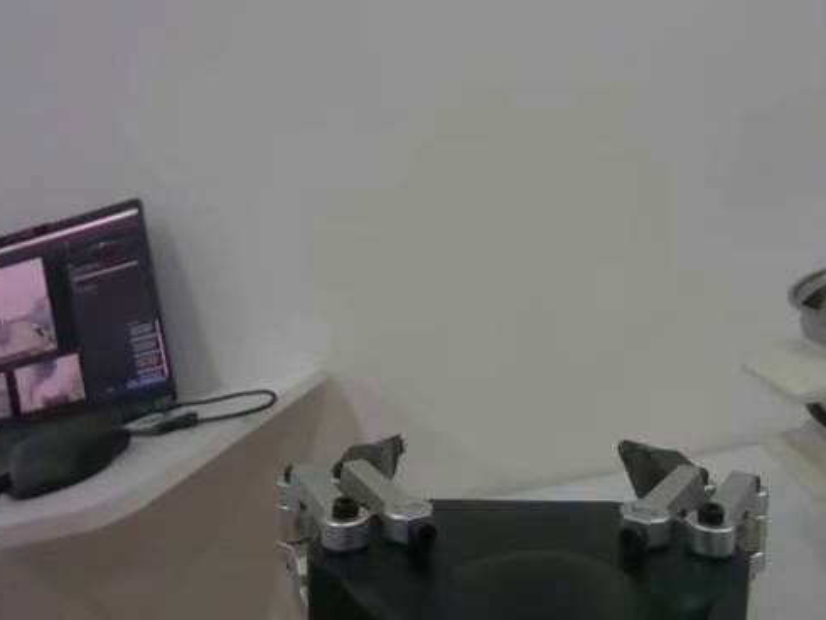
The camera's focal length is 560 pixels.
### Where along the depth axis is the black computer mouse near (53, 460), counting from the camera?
about 0.416 meters

